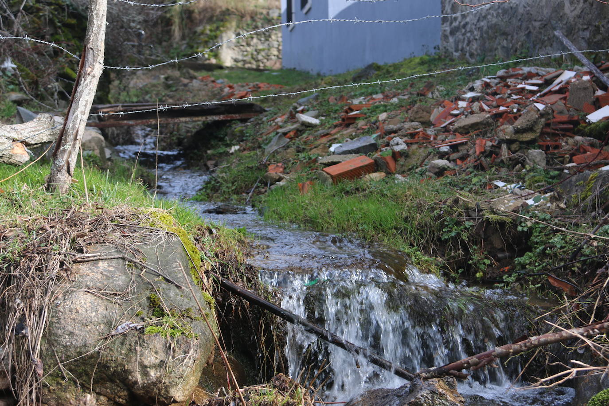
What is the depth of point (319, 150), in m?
7.418
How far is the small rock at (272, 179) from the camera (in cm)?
700.4
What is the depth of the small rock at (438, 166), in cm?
600.4
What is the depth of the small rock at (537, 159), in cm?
556.2
